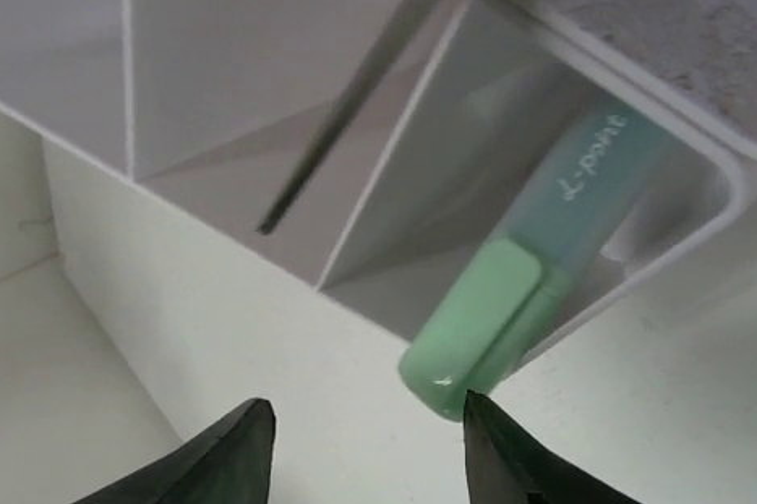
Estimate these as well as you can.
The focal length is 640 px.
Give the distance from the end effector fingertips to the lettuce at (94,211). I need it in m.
Not in view.

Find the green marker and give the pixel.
(516,303)

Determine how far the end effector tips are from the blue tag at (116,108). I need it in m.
Blue tag not visible.

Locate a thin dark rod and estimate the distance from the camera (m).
(357,96), 0.08 meters

